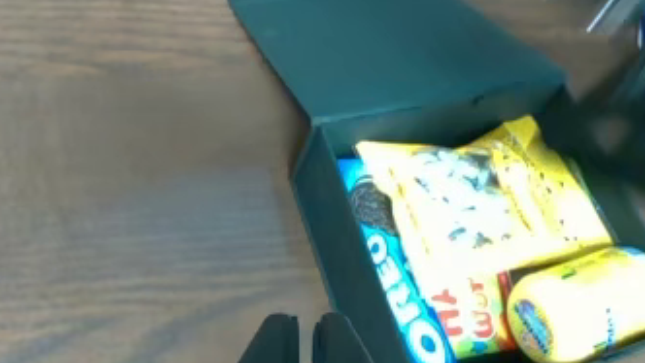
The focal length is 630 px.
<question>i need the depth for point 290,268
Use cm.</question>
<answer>43.2</answer>
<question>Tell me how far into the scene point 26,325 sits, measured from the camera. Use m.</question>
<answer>0.378</answer>
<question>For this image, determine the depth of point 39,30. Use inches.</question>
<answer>18.2</answer>
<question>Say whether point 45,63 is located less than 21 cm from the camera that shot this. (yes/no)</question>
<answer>no</answer>
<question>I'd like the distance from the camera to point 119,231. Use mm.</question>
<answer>414</answer>
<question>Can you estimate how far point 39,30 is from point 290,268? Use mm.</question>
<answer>260</answer>
